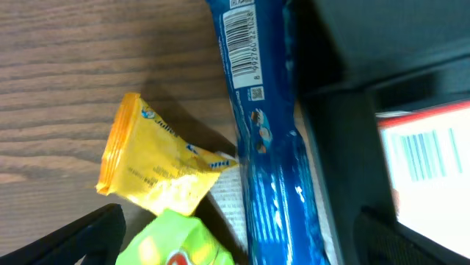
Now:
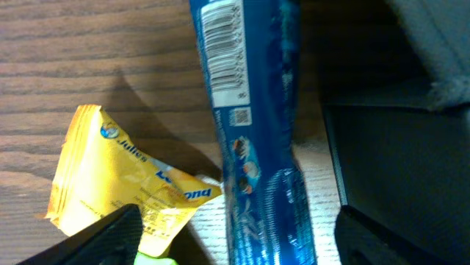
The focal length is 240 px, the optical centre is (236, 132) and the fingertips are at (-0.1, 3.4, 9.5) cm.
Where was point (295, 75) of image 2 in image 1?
[295, 62]
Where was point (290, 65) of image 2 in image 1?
[290, 54]
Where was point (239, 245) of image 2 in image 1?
[256, 196]
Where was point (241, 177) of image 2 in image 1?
[258, 140]
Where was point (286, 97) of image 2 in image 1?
[289, 78]
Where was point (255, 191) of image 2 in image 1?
[268, 151]
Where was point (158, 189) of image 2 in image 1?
[188, 158]
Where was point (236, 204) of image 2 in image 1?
[254, 163]
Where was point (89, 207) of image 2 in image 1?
[135, 174]
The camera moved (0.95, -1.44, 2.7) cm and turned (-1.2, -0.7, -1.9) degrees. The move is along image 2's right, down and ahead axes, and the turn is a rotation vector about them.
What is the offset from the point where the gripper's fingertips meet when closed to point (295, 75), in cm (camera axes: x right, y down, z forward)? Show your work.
Match in image 1: (295, 62)
Lens distortion: small
With the camera's turn undone = (295, 62) rotated by (1.2, 0.7, 1.9) degrees = (301, 58)
Shift in y = 58 - 75 = -17 px
Pixels from centre = 58 - 132 = -74 px
Depth = (focal length * move down - pixels from centre * move ahead) / shift = (240 * (-1.44) - (-74) * 2.7) / (-17) = (-345.6 - (-199.8)) / (-17) = -145.8 / (-17) = 8.6 cm
Right of the camera = (x - centre x) * depth / focal length = (295 - 236) * 8.6 / 240 = 2.1 cm
Down from the camera = (y - centre y) * depth / focal length = (75 - 132) * 8.6 / 240 = -2.0 cm
Offset = (right, down, depth) - fingertips = (2.1, -2.0, 8.6) - (-0.1, 3.4, 9.5) = (2.2, -5.4, -0.9) cm
Is that point where the fingertips would close? no
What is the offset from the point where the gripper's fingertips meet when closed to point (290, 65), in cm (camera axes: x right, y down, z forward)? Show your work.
Match in image 1: (290, 54)
Lens distortion: small, but the point shifts too little to triangulate reliably
Depth: about 8.3 cm
Right of the camera = (x - centre x) * depth / focal length = (290 - 236) * 8.3 / 240 = 1.9 cm
Down from the camera = (y - centre y) * depth / focal length = (65 - 132) * 8.3 / 240 = -2.3 cm
Offset = (right, down, depth) - fingertips = (1.9, -2.3, 8.3) - (-0.1, 3.4, 9.5) = (2.0, -5.7, -1.2) cm
Is that point where the fingertips would close? no
